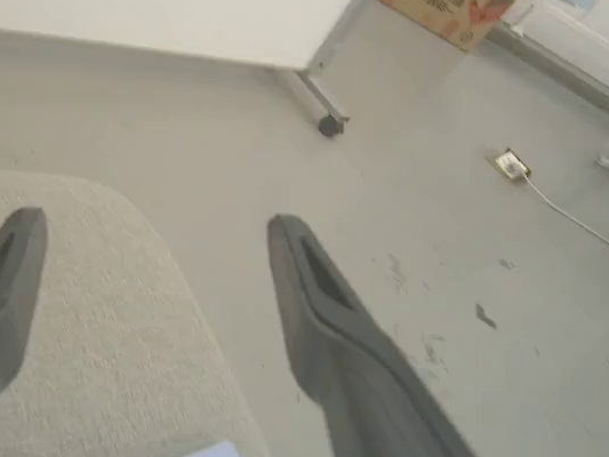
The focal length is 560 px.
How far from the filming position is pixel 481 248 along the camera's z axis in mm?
1349

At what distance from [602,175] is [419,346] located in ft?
4.56

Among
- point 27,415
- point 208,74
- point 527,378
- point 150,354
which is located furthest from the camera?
point 208,74

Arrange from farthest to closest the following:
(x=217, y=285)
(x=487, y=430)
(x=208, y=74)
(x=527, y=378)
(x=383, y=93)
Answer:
(x=383, y=93), (x=208, y=74), (x=527, y=378), (x=487, y=430), (x=217, y=285)

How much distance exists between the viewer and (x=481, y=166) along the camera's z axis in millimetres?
1666

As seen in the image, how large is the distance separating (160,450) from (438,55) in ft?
6.99

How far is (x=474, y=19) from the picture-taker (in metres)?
2.36

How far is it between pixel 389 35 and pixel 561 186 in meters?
0.74

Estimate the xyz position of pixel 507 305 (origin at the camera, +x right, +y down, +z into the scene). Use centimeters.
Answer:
(36.9, 14.2, 123.5)

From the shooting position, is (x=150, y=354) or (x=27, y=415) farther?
(x=150, y=354)

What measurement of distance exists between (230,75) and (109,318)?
105.2 cm

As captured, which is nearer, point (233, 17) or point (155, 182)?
point (155, 182)

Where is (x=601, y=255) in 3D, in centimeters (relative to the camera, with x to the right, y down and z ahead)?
(70.3, 5.8, 164.0)

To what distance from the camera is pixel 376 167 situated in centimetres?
137.1

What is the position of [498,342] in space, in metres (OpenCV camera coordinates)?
(0.322, 0.194, 1.133)

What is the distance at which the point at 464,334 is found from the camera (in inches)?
43.18

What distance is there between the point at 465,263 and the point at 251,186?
467 millimetres

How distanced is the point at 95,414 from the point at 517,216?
1.39 m

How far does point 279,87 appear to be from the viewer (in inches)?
55.58

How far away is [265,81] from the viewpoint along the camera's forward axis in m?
1.40

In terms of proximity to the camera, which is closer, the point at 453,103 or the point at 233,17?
the point at 233,17

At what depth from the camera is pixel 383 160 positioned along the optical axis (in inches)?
55.67

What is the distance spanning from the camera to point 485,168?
166.9 centimetres
